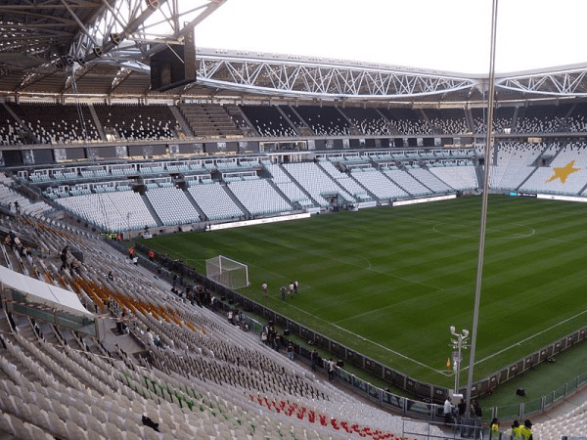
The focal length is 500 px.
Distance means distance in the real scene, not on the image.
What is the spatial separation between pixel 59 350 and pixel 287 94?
151ft

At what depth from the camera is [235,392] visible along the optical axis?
46.4 feet

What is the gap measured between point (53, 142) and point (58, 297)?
41189 millimetres

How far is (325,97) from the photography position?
2356 inches

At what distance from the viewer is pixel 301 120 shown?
69.8 meters

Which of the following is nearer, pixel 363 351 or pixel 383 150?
pixel 363 351

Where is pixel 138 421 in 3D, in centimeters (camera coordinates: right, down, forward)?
(-256, 333, 823)

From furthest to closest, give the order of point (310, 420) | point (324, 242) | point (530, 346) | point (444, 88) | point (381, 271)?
point (444, 88), point (324, 242), point (381, 271), point (530, 346), point (310, 420)

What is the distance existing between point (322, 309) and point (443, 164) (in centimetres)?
5427

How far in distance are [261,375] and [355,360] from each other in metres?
5.18

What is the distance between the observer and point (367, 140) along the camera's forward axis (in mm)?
74188

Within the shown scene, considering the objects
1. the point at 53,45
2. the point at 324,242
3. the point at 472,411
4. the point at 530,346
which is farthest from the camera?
the point at 324,242

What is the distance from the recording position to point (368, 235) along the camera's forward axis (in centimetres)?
4294

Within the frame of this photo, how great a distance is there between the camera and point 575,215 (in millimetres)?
50469

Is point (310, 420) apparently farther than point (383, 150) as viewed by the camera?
No

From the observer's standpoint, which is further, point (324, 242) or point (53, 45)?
point (324, 242)

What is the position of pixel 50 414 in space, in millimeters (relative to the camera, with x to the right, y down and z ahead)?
(-3505, 2800, 7188)

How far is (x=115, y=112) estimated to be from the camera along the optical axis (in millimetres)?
56812

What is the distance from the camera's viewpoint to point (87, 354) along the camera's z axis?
12453 mm

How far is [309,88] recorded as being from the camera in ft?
205

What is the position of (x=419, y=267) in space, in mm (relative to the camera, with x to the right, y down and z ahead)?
(8172, 3084, 32406)

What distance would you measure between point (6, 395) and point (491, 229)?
4214 centimetres

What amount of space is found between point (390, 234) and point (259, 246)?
11.6m
